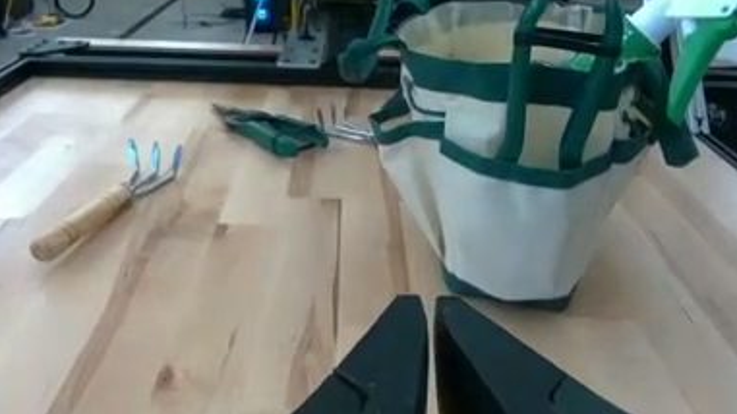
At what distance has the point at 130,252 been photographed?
327mm

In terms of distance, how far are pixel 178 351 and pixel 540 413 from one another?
0.24 metres

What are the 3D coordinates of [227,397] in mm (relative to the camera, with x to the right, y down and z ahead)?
(-58, 78, 254)

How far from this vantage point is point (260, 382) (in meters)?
0.26

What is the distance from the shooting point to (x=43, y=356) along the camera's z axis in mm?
268

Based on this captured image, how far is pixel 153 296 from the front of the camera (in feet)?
0.99

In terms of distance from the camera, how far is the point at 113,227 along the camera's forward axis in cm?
34.4

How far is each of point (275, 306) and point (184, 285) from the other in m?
0.05

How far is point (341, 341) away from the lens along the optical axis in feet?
0.92

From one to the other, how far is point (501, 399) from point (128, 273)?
27.9cm

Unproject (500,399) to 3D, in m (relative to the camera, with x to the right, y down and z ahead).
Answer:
(0.015, 0.021, 0.069)

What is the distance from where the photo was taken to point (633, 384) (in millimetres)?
267

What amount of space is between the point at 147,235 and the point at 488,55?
0.20 meters

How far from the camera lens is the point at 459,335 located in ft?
0.29

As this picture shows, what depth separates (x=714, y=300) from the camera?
312 mm

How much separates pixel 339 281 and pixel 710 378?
0.17m

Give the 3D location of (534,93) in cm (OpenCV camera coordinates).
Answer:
(7.1, -4.8, 26.7)
